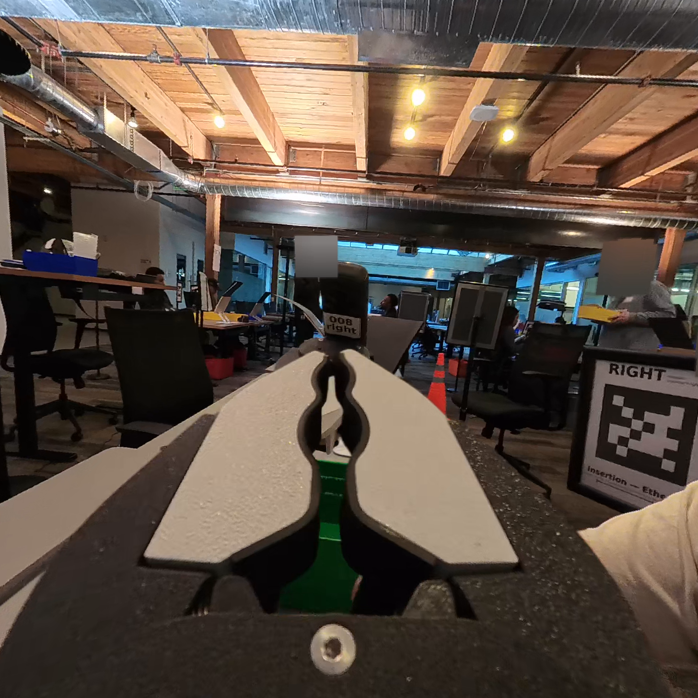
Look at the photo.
Point (x=337, y=468): more than 0.46 metres from the lens or not?
1) Yes
2) No
Answer:
1
Of the two, point (x=414, y=308) and point (x=5, y=235), which one is farther back?
1) point (x=414, y=308)
2) point (x=5, y=235)
Answer:
2
I'd like to know the distance between point (x=5, y=235) and point (x=337, y=468).
1) 6.15 metres
2) 13.61 metres
3) 9.15 metres
4) 20.25 metres
Answer:
1
whats closer to the camera point (x=628, y=169) or point (x=534, y=444)
1) point (x=628, y=169)
2) point (x=534, y=444)
Answer:
2
Am I right that point (x=238, y=550) is closer to the camera than point (x=529, y=129), or not?
1) Yes
2) No
Answer:
1
